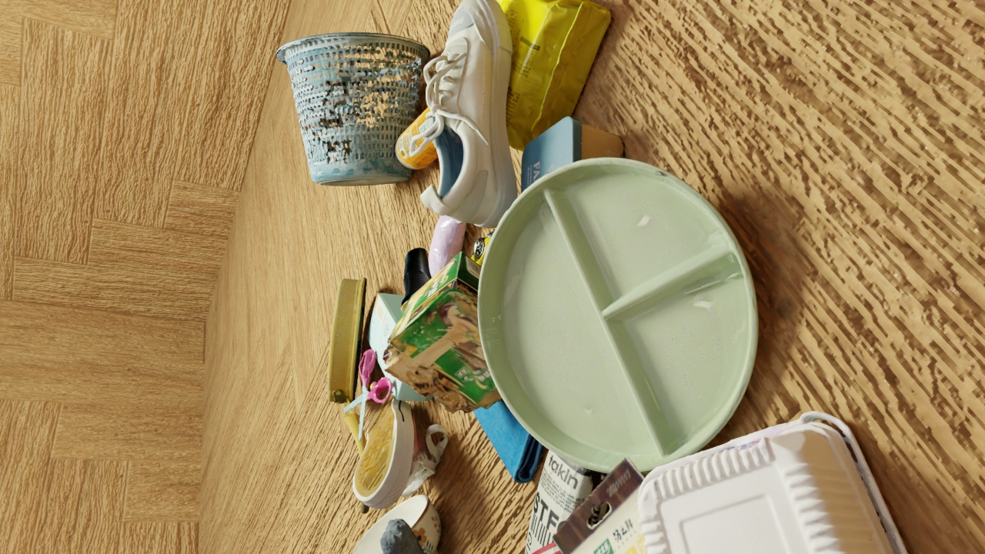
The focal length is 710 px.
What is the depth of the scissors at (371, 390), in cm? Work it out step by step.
Edges: (371, 349), (359, 441)
True size parallel to the image plane ≈ 12.3 cm
Apparent size = √((371 − 359)² + (441 − 349)²) = 93 px
Distance = focal length × true size / apparent size = 710 × 12.3 / 93 = 93.9 cm
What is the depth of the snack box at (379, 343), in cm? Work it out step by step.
Edges: (379, 292), (406, 401)
True size parallel to the image plane ≈ 15.0 cm
Apparent size = √((406 − 379)² + (401 − 292)²) = 112 px
Distance = focal length × true size / apparent size = 710 × 15.0 / 112 = 95.1 cm
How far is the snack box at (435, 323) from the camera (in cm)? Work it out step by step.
Edges: (456, 254), (456, 411)
True size parallel to the image plane ≈ 14.8 cm
Apparent size = 411 − 254 = 157 px
Distance = focal length × true size / apparent size = 710 × 14.8 / 157 = 66.9 cm
